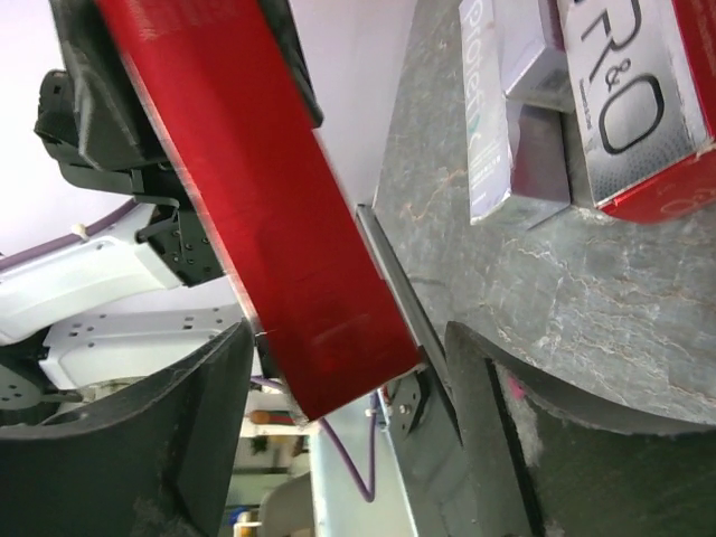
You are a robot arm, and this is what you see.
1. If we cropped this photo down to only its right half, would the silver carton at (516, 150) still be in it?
Yes.
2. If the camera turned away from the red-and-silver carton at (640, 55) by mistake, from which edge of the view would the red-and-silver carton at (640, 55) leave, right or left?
Right.
